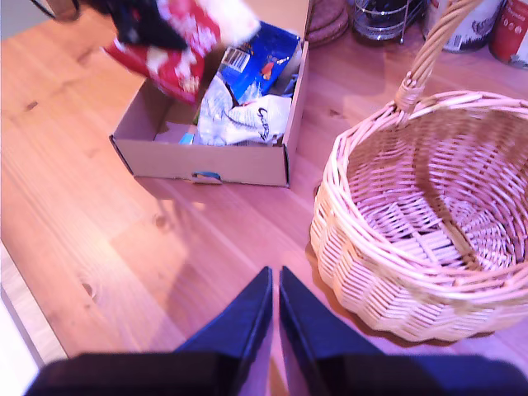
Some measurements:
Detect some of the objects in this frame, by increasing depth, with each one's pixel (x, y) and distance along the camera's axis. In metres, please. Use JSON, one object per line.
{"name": "wicker basket", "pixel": [419, 228], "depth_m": 0.368}
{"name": "white plastic bag", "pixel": [263, 120], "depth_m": 0.408}
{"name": "blue snack bag", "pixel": [250, 69], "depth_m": 0.471}
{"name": "cardboard box", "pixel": [146, 139], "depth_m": 0.475}
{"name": "white tin can", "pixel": [474, 31], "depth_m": 0.536}
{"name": "wire rack", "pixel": [373, 25], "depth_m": 0.576}
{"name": "brown woven trivet", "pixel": [326, 35], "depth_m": 0.598}

